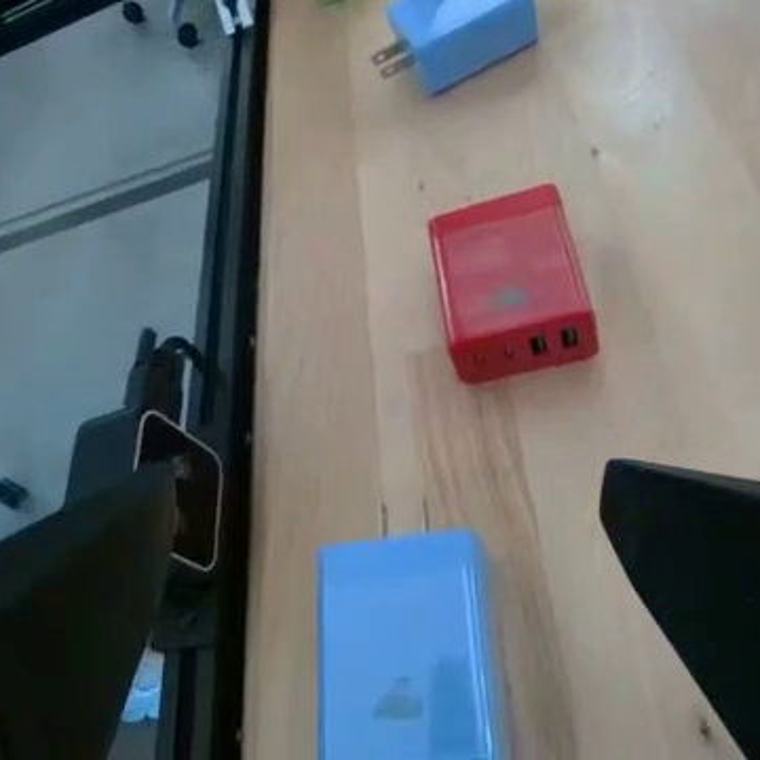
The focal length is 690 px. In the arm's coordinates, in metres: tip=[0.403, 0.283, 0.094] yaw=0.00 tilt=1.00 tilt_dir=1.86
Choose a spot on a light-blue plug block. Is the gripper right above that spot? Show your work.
Light-blue plug block: at (400, 636)
Spot straight below the gripper: (523, 637)
Gap right in the picture ≈ -0.026 m
Gap up in the picture ≈ -0.003 m
Picture right, in the arm's axes = (cos(yaw), sin(yaw)) = (cos(0.00), sin(0.00)) = (1.000, 0.000)
Picture up, in the arm's axes = (-sin(yaw), cos(yaw)) = (0.000, 1.000)
Move = gap right × picture right + gap up × picture up = -0.026 × (1.000, 0.000) + (-0.003) × (0.000, 1.000) = (-0.026, -0.003) m
Target = tip + move = (0.403, 0.283) + (-0.026, -0.003) = (0.377, 0.280) m
Distance to move = √((-0.026)² + (-0.003)²) = 0.026 m
Lined up (within 0.02 m)? 0.026 ≥ 0.02, so no
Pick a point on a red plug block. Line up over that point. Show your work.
Red plug block: at (509, 279)
Spot straight below the gripper: (523, 637)
Gap right in the picture ≈ 0.016 m (measured in the arm's xy plane; from this camera angle, the point appears left of the landing spot)
Gap up in the picture ≈ 0.103 m
Picture right, in the arm's axes = (cos(yaw), sin(yaw)) = (cos(0.00), sin(0.00)) = (1.000, 0.000)
Picture up, in the arm's axes = (-sin(yaw), cos(yaw)) = (0.000, 1.000)
Move = gap right × picture right + gap up × picture up = 0.016 × (1.000, 0.000) + 0.103 × (0.000, 1.000) = (0.016, 0.103) m
Target = tip + move = (0.403, 0.283) + (0.016, 0.103) = (0.419, 0.386) m
Distance to move = √(0.016² + 0.103²) = 0.104 m
Lined up before the move (within 0.02 m)? 0.104 ≥ 0.02, so no
